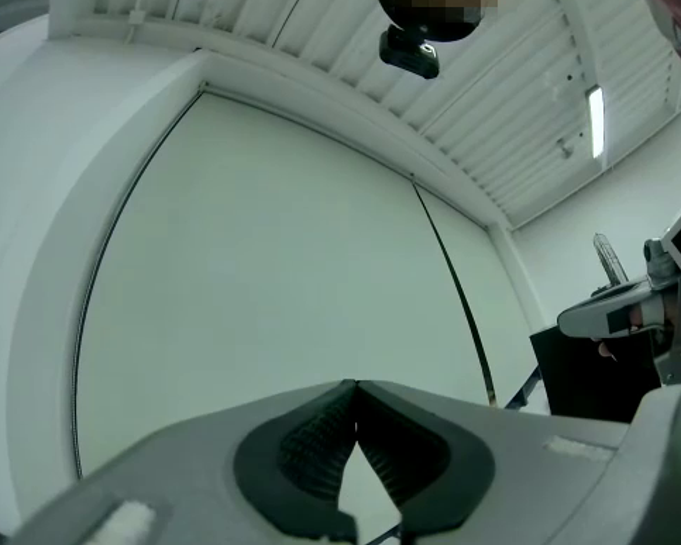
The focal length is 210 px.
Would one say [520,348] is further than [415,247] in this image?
Yes

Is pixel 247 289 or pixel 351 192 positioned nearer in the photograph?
pixel 247 289

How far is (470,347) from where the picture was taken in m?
1.094

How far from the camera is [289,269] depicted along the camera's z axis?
71.1 cm

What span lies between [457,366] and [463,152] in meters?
2.144

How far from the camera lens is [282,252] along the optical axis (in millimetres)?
729

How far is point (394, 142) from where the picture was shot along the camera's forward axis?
151.7cm

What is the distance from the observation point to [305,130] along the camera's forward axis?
1.238m

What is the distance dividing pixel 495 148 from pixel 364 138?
5.285ft

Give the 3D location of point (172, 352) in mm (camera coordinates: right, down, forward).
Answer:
(-407, 190, 423)

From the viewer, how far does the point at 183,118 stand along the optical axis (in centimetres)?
76.2

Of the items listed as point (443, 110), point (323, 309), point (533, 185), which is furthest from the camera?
point (533, 185)

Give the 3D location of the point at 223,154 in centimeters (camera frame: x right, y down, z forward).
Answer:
(-50.0, -50.8, 79.2)

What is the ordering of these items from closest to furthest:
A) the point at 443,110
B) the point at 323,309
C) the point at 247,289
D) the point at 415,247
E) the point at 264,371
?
1. the point at 264,371
2. the point at 247,289
3. the point at 323,309
4. the point at 415,247
5. the point at 443,110

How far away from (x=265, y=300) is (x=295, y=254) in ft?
0.698

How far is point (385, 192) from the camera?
1389mm

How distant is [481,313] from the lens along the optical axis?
1366 mm

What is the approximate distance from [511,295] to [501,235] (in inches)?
36.29

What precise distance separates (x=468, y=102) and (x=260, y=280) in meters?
2.206

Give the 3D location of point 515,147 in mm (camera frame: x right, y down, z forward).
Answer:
(1966, -1463, 1808)

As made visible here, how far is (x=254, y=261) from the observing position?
65.5cm

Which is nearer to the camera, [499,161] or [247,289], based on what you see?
[247,289]

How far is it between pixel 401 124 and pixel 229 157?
1.458 metres
